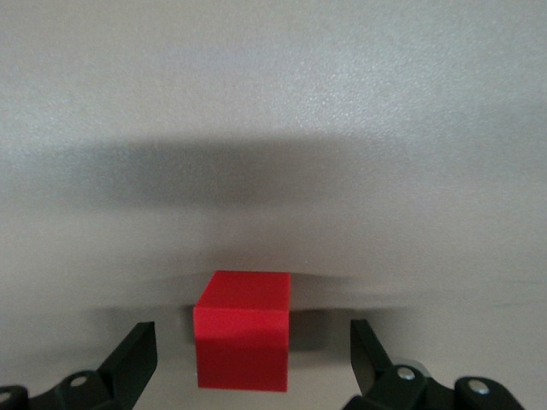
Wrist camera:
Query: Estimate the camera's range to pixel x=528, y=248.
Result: 13.8 cm from the camera.
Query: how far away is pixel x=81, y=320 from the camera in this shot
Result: The camera is 15.9 cm from pixel x=81, y=320.
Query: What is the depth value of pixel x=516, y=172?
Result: Pixel x=516, y=172 sits about 13.2 cm away.
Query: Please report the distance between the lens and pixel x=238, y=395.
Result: I'd estimate 16.3 cm.
